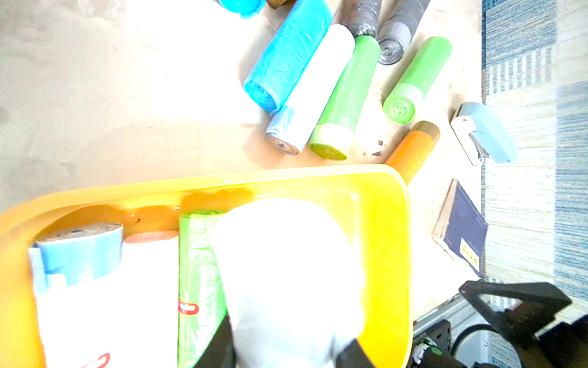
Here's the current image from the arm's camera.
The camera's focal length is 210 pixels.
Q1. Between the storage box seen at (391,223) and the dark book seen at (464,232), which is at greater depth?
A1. The dark book, I'd say.

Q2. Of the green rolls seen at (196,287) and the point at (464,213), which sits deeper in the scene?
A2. The point at (464,213) is the more distant one.

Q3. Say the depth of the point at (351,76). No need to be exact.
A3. It's 0.25 m away.

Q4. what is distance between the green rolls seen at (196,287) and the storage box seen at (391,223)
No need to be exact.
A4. ~0.24 m

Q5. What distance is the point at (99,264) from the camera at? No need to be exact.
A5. Approximately 0.14 m.

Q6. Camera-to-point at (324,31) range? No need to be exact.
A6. The point at (324,31) sits about 0.23 m away.

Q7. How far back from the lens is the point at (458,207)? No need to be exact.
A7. Depth: 0.42 m.

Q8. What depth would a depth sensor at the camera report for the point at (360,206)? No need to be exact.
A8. I'd say 0.30 m.

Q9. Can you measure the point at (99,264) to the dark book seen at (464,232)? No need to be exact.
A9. Just about 0.59 m.

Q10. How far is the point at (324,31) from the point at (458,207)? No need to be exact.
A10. About 0.42 m.

